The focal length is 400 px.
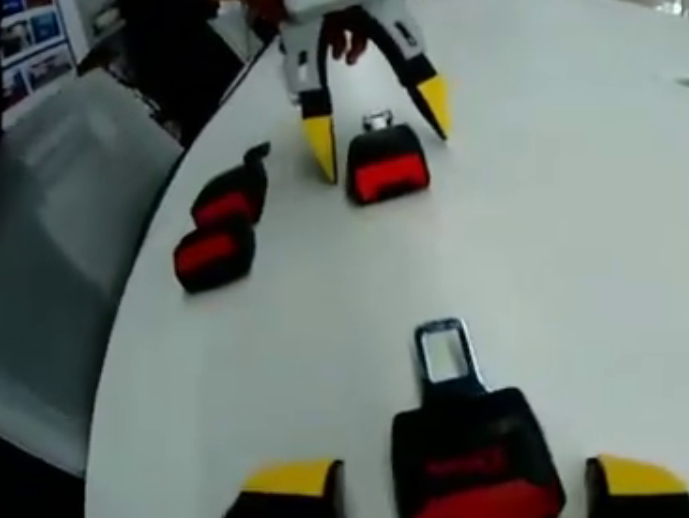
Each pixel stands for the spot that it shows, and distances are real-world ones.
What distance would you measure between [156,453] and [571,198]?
0.896 ft

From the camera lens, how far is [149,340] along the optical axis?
0.237 m

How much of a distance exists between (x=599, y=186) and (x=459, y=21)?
0.701 meters

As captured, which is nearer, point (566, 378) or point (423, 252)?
point (566, 378)

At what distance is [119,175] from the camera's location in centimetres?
39.7

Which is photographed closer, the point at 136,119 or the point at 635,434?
the point at 635,434

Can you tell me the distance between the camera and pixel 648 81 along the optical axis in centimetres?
31.3

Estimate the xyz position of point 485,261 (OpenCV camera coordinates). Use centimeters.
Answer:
(7.1, 0.1, 19.0)

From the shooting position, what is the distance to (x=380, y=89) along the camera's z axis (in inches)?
17.70

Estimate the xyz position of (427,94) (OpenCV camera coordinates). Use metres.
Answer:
(0.055, -0.121, 0.269)

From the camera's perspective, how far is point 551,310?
0.156 meters

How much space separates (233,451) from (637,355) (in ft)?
0.588

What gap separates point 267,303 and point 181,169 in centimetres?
32.2

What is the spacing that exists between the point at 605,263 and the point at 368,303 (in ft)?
0.396

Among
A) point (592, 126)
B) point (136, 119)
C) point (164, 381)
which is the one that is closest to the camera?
point (164, 381)

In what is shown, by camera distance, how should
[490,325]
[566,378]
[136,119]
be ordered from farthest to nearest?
[136,119] > [490,325] > [566,378]

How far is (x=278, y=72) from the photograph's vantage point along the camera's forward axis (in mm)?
736

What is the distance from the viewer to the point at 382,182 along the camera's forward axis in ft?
0.807

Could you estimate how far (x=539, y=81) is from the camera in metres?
0.357

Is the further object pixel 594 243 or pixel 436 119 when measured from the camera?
pixel 436 119

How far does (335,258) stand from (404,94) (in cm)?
26.2

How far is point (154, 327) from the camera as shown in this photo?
0.244m

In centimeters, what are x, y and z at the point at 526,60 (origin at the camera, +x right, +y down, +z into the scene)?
(21.5, -26.1, 42.2)
